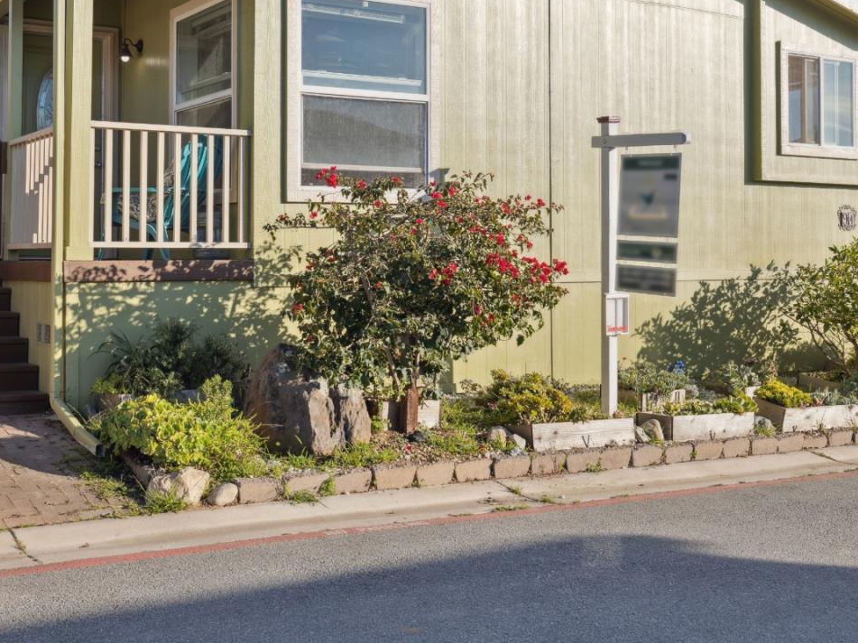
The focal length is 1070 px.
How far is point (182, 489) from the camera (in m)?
6.027
